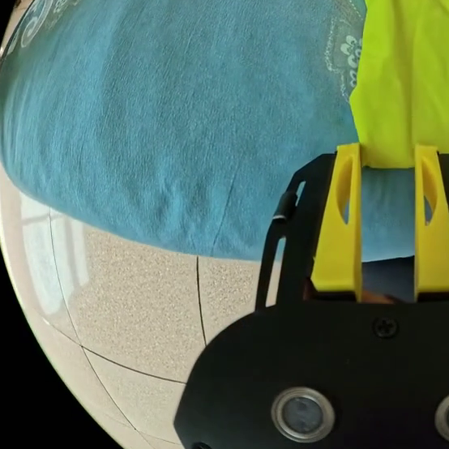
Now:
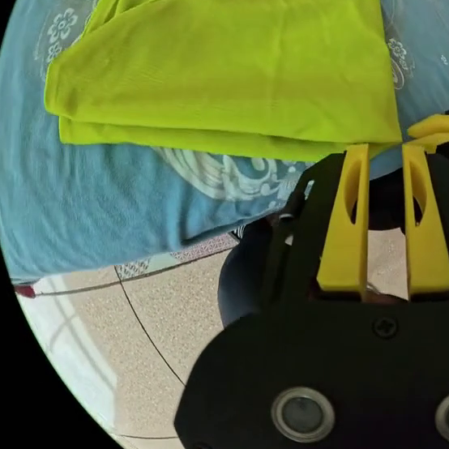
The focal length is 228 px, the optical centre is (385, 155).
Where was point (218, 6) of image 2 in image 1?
out of view
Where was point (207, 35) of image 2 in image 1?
out of view
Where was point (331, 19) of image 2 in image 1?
out of view
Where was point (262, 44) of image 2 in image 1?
out of view
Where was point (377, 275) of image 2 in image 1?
hidden
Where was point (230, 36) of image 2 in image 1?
out of view
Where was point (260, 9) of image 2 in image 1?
out of view
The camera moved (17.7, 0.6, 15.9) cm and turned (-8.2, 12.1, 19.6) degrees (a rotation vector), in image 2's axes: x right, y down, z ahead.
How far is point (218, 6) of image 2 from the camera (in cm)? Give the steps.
Match in image 1: out of view, so can't triangulate
Depth: about 15.1 cm
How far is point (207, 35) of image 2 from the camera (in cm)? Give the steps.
Match in image 1: out of view, so can't triangulate
Depth: about 14.3 cm
